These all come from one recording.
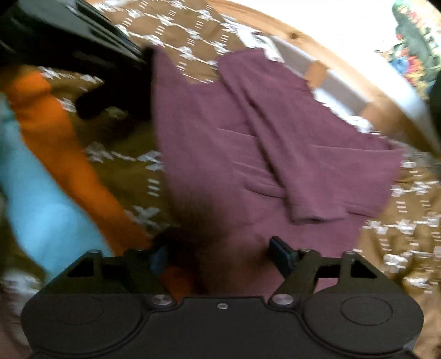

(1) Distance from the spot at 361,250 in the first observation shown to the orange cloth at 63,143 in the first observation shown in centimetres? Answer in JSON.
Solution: {"value_cm": 39.6}
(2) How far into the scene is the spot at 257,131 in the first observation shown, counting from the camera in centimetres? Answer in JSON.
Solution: {"value_cm": 29.5}
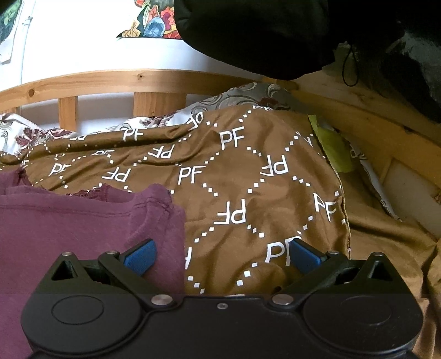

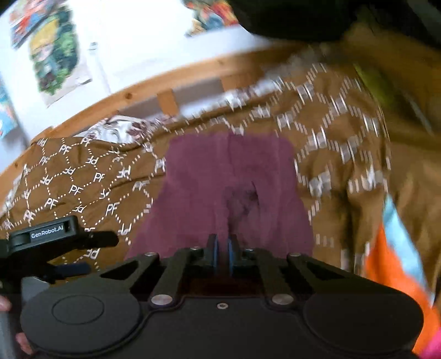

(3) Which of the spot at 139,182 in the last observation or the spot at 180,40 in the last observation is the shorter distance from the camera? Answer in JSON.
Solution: {"value": "spot at 139,182 in the last observation"}
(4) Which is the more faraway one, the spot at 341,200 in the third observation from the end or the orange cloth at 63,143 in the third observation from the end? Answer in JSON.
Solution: {"value": "spot at 341,200 in the third observation from the end"}
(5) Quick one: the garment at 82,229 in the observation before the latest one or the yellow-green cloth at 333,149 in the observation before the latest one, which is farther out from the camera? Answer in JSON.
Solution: {"value": "yellow-green cloth"}
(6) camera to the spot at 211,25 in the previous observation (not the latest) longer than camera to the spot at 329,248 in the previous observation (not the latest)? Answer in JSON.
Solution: {"value": true}
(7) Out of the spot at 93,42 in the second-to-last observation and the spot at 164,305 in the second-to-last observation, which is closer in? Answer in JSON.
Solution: {"value": "spot at 164,305 in the second-to-last observation"}
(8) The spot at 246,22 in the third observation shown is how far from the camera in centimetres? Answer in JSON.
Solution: {"value_cm": 28.5}
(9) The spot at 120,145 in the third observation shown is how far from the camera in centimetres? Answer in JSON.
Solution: {"value_cm": 49.4}
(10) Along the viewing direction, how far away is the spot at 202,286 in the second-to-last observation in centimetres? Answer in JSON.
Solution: {"value_cm": 15.3}
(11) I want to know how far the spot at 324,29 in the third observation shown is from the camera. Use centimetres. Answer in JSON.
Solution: {"value_cm": 24.3}
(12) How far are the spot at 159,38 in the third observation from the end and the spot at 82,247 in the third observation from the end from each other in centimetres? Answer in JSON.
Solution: {"value_cm": 39.6}
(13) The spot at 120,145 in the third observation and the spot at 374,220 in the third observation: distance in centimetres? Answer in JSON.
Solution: {"value_cm": 55.7}
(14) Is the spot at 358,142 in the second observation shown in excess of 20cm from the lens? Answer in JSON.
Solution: {"value": true}
